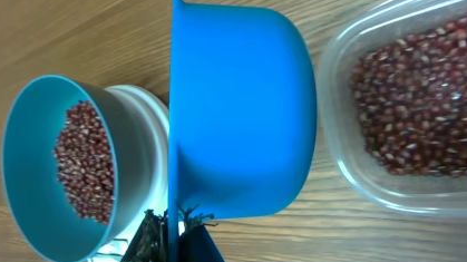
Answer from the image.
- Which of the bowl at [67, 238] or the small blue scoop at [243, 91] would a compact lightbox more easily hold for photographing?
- the small blue scoop
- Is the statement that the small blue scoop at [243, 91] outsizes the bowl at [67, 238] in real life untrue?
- yes
